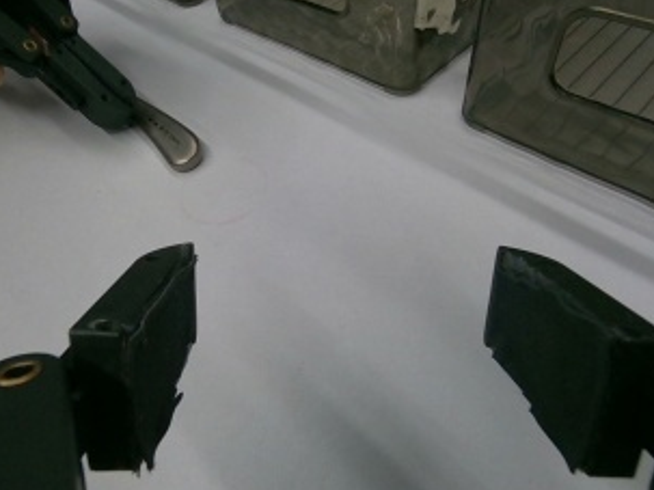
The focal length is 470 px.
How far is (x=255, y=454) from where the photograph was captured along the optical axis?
13.7cm

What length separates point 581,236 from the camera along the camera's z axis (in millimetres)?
173

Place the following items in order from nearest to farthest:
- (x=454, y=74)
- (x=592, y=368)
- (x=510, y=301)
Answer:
(x=592, y=368)
(x=510, y=301)
(x=454, y=74)

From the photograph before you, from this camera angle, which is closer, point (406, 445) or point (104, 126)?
point (406, 445)

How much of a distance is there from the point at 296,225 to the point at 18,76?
0.223 m

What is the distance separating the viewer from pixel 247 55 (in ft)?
0.867

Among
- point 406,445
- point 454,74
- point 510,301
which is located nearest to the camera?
point 510,301

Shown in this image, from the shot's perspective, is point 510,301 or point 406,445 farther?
point 406,445

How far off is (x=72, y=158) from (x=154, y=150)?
0.043m

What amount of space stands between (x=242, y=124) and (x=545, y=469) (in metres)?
0.184

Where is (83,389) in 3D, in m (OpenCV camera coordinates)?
(-0.035, 0.021, 0.064)

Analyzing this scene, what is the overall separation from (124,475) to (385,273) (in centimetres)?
10.4

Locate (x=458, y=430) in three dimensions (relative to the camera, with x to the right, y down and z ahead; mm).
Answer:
(37, 53, 137)

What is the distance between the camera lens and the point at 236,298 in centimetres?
16.9

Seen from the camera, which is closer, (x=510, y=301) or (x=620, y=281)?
(x=510, y=301)

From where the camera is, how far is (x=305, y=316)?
16.3 cm

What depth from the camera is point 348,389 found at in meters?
0.146

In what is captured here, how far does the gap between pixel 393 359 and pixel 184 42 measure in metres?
0.233

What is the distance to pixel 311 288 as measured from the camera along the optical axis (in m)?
0.169

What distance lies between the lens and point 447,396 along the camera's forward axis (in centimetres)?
14.3

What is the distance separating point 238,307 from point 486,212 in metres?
0.100

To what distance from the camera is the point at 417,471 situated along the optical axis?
0.131 metres

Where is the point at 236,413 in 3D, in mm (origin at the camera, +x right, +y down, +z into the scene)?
(-28, 52, 144)
